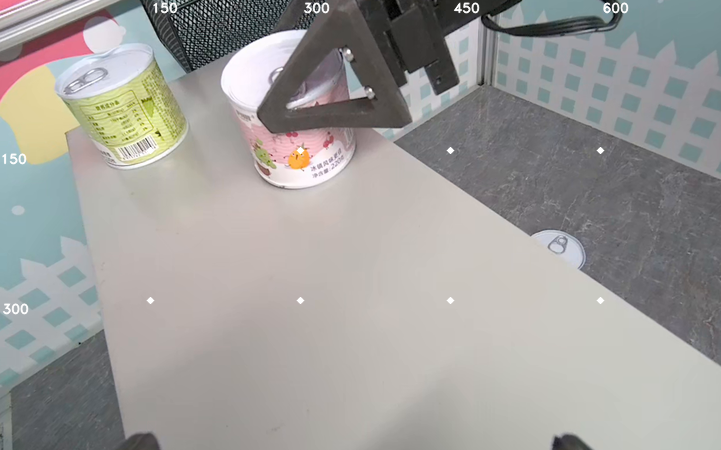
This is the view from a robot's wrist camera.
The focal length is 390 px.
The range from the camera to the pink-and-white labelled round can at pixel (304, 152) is 24.4 cm.
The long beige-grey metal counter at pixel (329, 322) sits 19.3 cm from the camera.
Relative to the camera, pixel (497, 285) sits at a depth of 19.1 cm.
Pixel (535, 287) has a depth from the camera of 18.7 cm.
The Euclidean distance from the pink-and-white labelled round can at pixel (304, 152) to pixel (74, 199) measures 52.9 cm.
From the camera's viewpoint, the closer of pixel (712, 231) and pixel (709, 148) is pixel (712, 231).
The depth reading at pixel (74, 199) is 58.7 cm.
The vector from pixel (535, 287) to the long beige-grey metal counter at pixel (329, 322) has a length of 10.0 cm.
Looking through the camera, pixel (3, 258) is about 56.6 cm away.
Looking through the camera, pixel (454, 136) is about 85.3 cm away.
